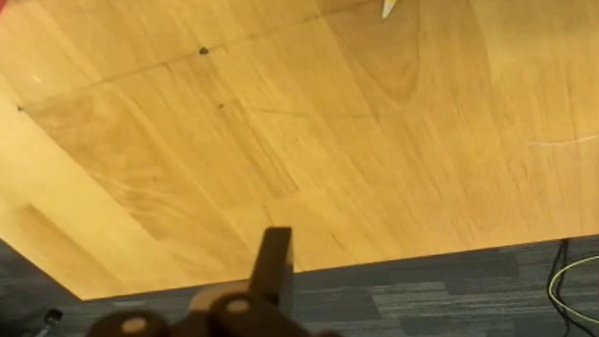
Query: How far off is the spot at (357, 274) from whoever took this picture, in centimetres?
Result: 209.7 centimetres
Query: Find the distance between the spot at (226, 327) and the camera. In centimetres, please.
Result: 10.9 centimetres
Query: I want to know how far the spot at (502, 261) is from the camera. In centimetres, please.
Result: 189.2 centimetres
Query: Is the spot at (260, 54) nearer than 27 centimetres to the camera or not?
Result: nope
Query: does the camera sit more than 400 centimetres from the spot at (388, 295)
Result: nope
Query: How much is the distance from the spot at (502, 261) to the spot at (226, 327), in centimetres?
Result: 193.1 centimetres
